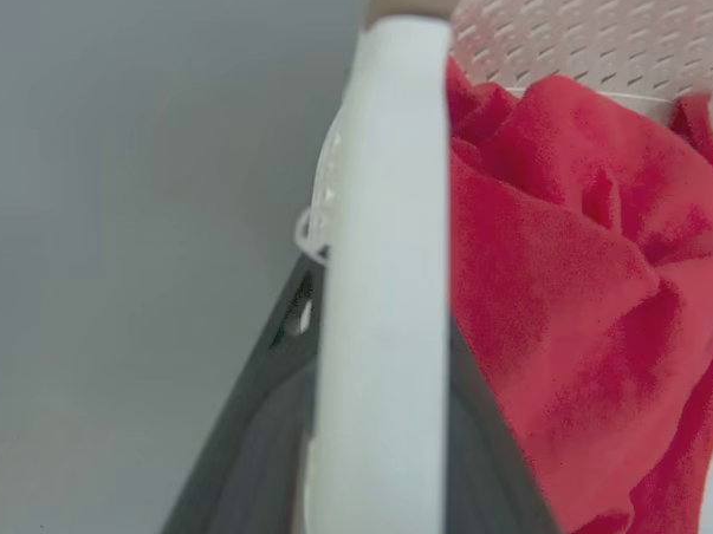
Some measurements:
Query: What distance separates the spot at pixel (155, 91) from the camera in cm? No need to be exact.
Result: The distance from the camera to the spot at pixel (155, 91) is 22cm.
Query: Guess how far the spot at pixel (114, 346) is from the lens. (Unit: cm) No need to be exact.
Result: The spot at pixel (114, 346) lies at roughly 22cm from the camera.
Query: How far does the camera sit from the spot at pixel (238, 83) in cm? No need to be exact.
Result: The camera's distance to the spot at pixel (238, 83) comes out to 23cm.
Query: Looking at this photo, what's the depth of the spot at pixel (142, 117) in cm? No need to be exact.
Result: The camera sees the spot at pixel (142, 117) at a depth of 22cm.
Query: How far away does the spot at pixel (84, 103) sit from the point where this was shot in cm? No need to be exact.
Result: The spot at pixel (84, 103) appears at a camera distance of 22cm.
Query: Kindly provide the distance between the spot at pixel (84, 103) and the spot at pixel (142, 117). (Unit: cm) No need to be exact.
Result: The Euclidean distance from the spot at pixel (84, 103) to the spot at pixel (142, 117) measures 2cm.
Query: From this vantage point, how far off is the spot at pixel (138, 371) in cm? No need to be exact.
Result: The picture puts the spot at pixel (138, 371) at a depth of 22cm.
